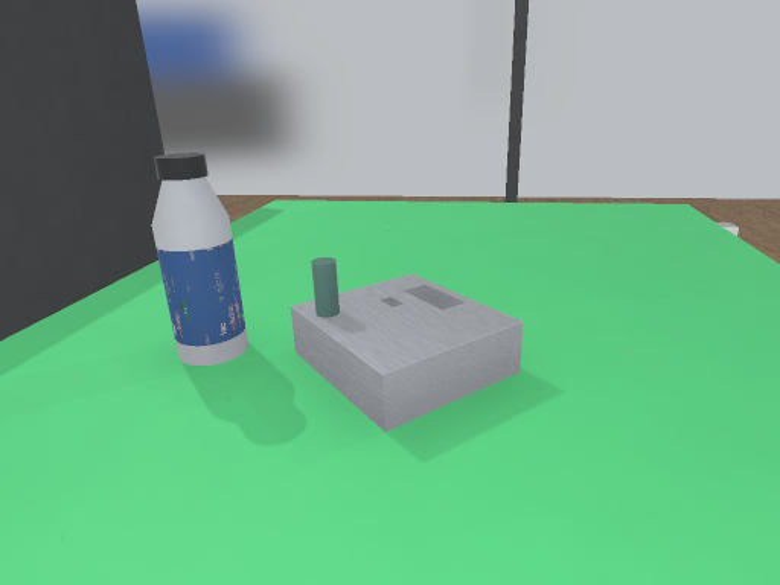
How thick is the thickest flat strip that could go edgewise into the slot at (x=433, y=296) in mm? ~20mm.
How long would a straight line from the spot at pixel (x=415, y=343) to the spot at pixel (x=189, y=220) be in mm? ~157mm.
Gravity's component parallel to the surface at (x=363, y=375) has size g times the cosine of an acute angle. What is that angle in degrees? ~0 deg.
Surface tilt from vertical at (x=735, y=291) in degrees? ~90 deg.
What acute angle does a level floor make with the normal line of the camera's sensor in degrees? ~22 deg.
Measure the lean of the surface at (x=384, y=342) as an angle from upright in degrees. ~90 deg.
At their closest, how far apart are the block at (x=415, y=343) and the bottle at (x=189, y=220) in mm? ~37mm.
